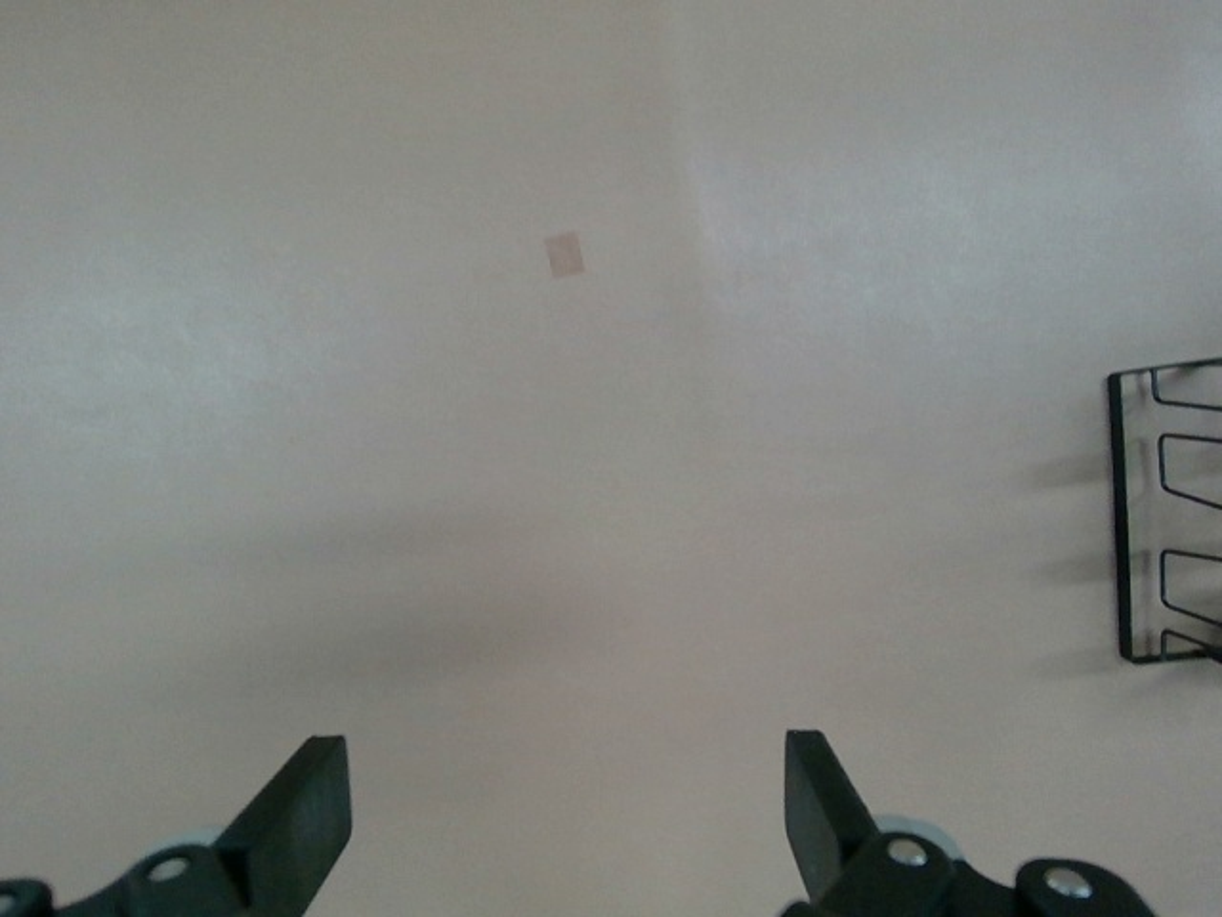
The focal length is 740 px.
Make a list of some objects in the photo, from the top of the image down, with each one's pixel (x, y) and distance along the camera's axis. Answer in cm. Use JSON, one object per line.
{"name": "beige square sticker", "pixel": [564, 251], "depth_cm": 54.5}
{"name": "black wire rack", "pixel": [1165, 421], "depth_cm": 55.0}

